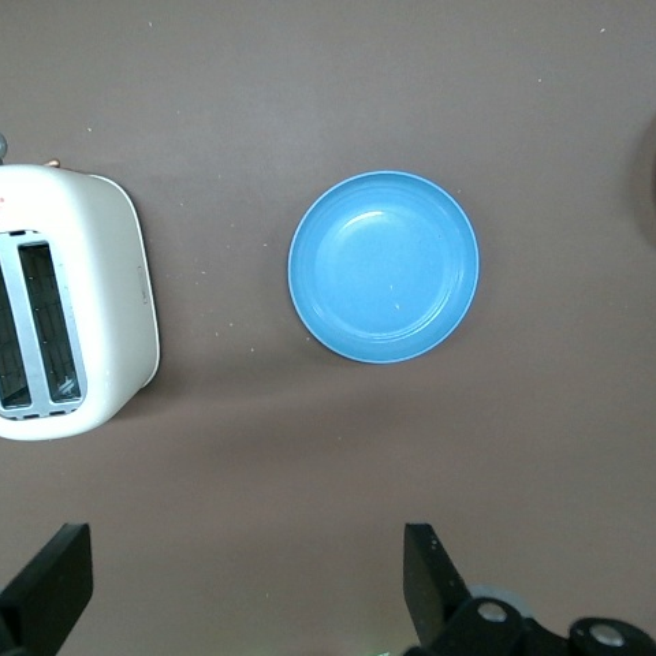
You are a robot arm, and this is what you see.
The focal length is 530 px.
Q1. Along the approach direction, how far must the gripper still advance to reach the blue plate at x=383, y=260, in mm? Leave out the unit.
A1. 409

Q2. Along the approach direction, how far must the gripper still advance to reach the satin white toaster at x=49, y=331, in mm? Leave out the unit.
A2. 284

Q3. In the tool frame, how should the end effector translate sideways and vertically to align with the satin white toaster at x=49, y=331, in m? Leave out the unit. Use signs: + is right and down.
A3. -0.187, -0.039

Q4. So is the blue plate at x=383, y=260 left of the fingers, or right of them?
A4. right

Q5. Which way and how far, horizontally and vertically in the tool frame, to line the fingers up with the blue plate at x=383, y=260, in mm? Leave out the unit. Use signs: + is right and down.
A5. 116, -104

